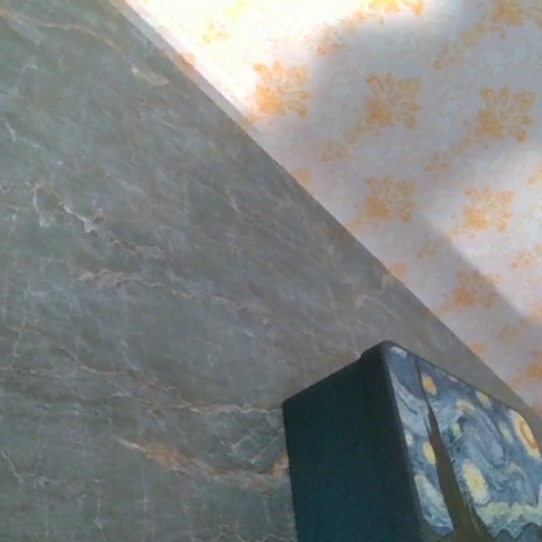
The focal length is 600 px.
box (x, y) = (439, 503)
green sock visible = NO.
